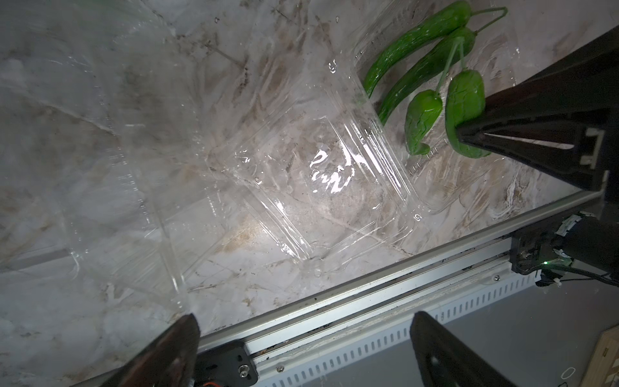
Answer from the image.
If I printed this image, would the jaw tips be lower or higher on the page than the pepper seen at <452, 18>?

Lower

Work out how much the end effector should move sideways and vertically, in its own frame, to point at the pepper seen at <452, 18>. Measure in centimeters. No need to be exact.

12 cm to the right; 13 cm up

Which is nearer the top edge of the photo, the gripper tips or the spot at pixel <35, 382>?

The gripper tips

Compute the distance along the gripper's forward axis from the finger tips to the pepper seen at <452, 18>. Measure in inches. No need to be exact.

Around 6 in

